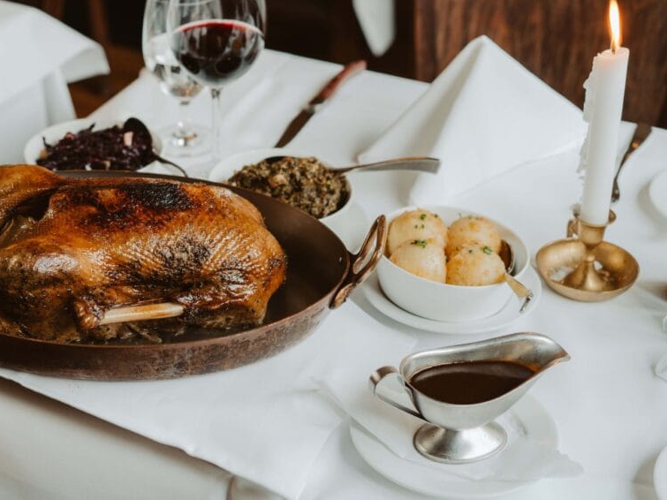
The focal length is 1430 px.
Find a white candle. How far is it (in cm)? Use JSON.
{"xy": [602, 125], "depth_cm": 118.1}
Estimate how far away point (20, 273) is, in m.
1.092
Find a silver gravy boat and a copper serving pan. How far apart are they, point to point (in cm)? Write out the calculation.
Silver gravy boat: pixel (473, 418), depth ~ 104.5 cm
Copper serving pan: pixel (138, 361), depth ~ 109.1 cm
Offset in the image plane ~ 25.0 cm
Depth offset = 109.1 - 104.5 = 4.6 cm
Distance = sqrt(offset in the image plane**2 + depth offset**2) = sqrt(25.0**2 + 4.6**2) = 25.4 cm
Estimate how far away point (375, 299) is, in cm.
121.8
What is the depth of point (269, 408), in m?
1.093
